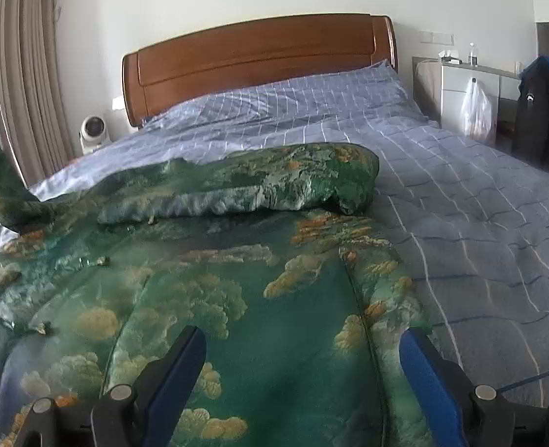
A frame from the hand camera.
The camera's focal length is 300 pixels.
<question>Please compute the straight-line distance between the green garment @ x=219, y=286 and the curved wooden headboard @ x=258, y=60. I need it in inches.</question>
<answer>Best guess: 73.5 inches.</answer>
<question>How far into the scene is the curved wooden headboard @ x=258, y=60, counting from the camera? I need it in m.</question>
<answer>1.705 metres or so.</answer>
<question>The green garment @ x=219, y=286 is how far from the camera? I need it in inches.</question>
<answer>Roughly 6.7 inches.</answer>
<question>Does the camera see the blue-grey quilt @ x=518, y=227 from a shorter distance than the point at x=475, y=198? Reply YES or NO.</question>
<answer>YES.</answer>
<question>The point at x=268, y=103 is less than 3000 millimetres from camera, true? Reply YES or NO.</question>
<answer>YES.</answer>
